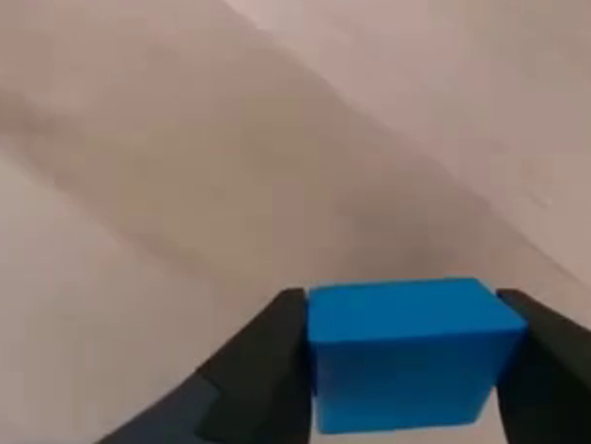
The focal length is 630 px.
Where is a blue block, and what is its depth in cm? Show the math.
Pixel: (407, 351)
Edge pixels: (313, 360), (514, 350)
Size in the image = √((514 - 313)² + (360 - 350)²) = 201 px
Actual size ≈ 2.8 cm
Distance = focal length × actual size / size in the image = 630 × 2.8 / 201 = 8.8 cm
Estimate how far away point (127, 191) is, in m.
0.118
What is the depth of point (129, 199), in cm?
11.8
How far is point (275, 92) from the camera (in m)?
0.119
